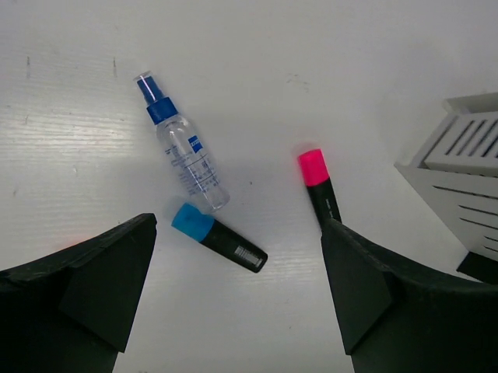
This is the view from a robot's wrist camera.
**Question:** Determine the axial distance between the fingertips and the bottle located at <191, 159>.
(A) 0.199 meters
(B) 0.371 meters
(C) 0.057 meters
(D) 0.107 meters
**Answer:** D

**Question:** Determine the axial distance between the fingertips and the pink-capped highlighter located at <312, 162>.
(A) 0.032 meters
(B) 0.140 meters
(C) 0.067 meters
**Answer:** B

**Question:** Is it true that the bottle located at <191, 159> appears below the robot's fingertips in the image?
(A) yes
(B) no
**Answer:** B

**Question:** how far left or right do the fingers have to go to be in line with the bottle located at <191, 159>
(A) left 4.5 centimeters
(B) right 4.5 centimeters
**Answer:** A

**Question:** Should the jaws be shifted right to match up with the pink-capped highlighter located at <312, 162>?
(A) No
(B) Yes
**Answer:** B

